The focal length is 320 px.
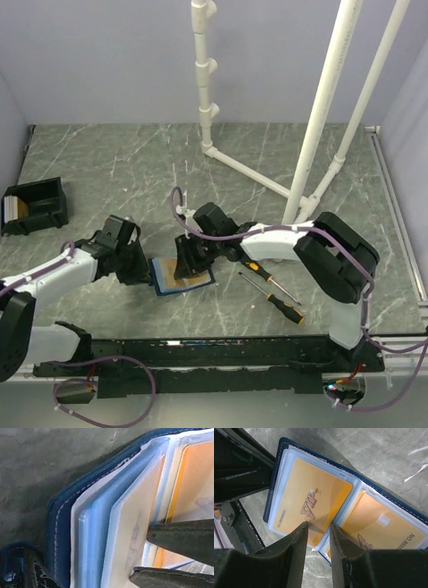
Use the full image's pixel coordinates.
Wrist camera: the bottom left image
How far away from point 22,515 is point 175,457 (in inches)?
3.08

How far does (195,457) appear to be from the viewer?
171 millimetres

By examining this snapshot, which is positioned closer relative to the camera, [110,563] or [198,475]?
[110,563]

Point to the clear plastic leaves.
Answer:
(89, 538)

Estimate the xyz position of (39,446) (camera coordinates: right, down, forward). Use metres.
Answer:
(-0.027, -0.025, 0.127)

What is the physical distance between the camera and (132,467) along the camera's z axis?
0.146 meters

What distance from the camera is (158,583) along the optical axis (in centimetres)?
16.3

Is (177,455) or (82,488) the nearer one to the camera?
(82,488)

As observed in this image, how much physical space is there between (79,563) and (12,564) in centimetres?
3.0

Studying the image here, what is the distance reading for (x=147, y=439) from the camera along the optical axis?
0.156 metres

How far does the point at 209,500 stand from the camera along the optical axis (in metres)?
0.198

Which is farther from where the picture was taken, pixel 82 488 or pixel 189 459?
pixel 189 459

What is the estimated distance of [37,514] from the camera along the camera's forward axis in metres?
0.145

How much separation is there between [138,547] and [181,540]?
0.022m

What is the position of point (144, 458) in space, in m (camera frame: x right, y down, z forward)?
(0.016, -0.022, 0.152)

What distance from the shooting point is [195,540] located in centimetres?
17.6

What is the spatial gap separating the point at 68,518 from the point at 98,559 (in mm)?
25

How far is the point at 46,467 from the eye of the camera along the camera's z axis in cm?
13.4
